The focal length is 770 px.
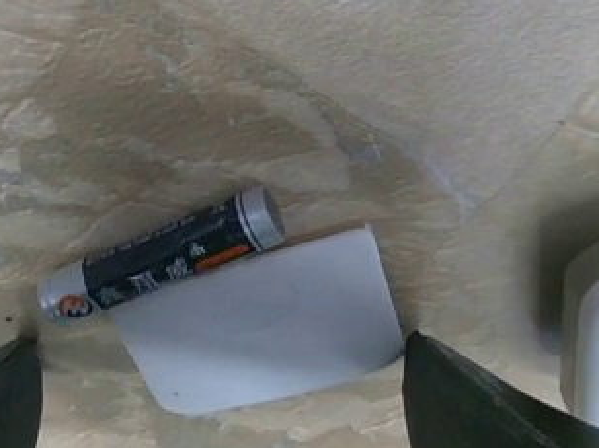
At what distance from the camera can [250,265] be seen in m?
0.135

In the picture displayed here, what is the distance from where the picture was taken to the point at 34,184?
0.392 feet

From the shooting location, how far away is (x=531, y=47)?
11.4 cm

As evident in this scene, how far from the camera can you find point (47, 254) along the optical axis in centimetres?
12.9

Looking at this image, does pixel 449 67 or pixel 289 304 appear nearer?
pixel 449 67

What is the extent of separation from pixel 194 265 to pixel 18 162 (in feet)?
0.107

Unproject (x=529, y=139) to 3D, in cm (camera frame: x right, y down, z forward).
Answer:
(3.6, -1.3, 12.4)

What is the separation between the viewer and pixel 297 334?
0.149 metres

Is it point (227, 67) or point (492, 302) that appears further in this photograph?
point (492, 302)

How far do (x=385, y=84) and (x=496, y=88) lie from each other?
0.66 inches

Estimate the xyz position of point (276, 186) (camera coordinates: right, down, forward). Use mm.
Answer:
(-4, -6, 125)

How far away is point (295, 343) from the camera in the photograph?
150mm

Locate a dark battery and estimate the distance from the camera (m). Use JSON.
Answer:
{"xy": [159, 256], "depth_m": 0.125}

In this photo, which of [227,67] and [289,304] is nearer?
[227,67]

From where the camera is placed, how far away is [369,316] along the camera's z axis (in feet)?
0.482

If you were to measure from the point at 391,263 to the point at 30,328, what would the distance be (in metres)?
0.068

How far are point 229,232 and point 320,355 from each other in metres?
0.042

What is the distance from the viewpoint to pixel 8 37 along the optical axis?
0.339ft
